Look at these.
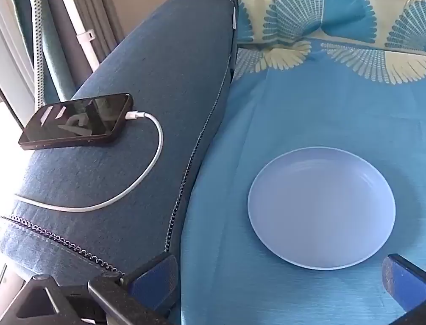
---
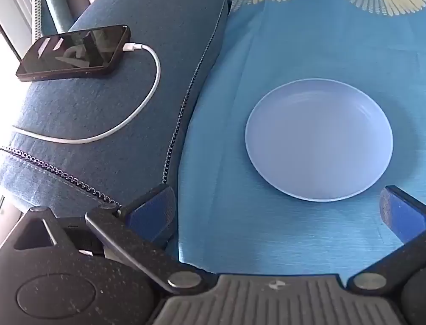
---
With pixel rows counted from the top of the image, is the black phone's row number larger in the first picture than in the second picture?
yes
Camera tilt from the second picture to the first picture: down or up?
up
